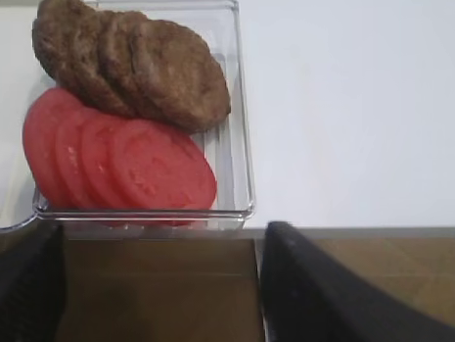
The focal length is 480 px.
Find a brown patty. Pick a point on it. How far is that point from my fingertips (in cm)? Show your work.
Where the fingertips would meet: pixel (163, 255), depth ~ 12.2 cm
Brown patty: pixel (178, 73), depth ~ 34.6 cm
Ahead = object depth - fingertip depth = 34.6 - 12.2 = 22.4 cm
Right of the fingertips ~ 1.0 cm
Down from the fingertips ~ -8.6 cm
Straight-line distance = sqrt(ahead**2 + right**2 + down**2) = sqrt(22.4**2 + 1.0**2 + (-8.6)**2) = 24.0 cm
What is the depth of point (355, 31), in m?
0.426
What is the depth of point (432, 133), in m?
0.365
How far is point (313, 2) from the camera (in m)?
0.450
